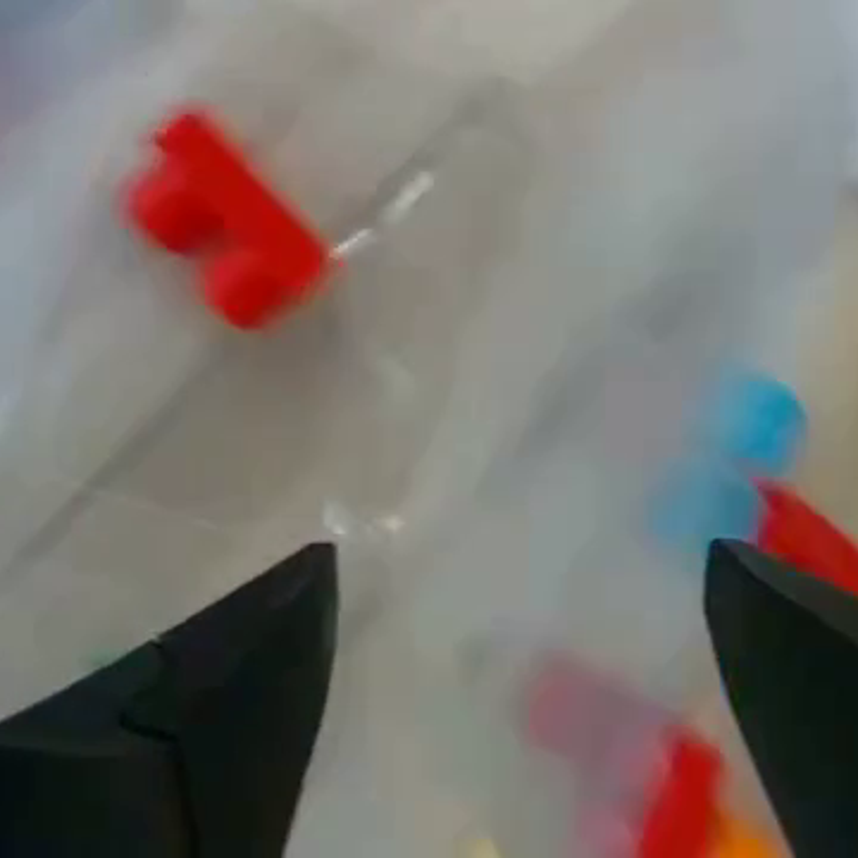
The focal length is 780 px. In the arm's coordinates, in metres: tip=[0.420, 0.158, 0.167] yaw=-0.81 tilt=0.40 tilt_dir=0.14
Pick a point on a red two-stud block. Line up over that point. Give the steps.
Red two-stud block: at (206, 210)
Spot straight below the gripper: (374, 479)
Error right in the image ≈ -0.054 m
Error up in the image ≈ 0.084 m
Image right, in the arm's axes = (cos(yaw), sin(yaw)) = (cos(-0.81), sin(-0.81)) = (0.689, -0.724)
Image up, in the arm's axes = (-sin(yaw), cos(yaw)) = (0.724, 0.689)
Move = error right * image right + error up * image up = -0.054 * (0.689, -0.724) + 0.084 * (0.724, 0.689) = (0.024, 0.097) m
New position = tip + move = (0.420, 0.158) + (0.024, 0.097) = (0.444, 0.255) m
Distance to move = sqrt(0.024^2 + 0.097^2) = 0.100 m
Lined up already (within 0.02 m)? 0.100 >= 0.02, so no
